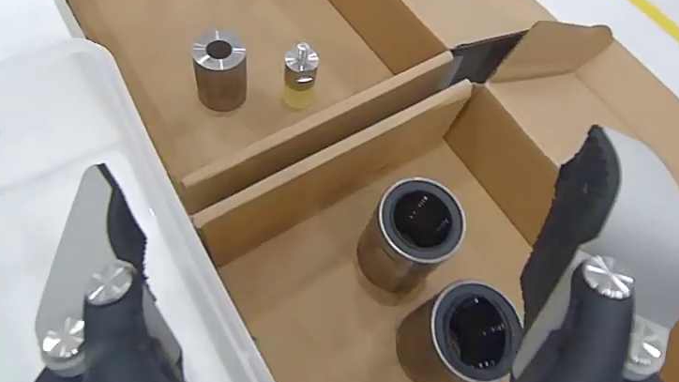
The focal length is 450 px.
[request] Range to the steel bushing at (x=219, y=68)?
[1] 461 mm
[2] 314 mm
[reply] 2
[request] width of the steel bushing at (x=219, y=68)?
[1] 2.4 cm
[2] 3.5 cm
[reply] 2
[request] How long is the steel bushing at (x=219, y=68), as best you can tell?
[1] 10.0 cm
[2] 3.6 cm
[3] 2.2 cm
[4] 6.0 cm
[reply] 4
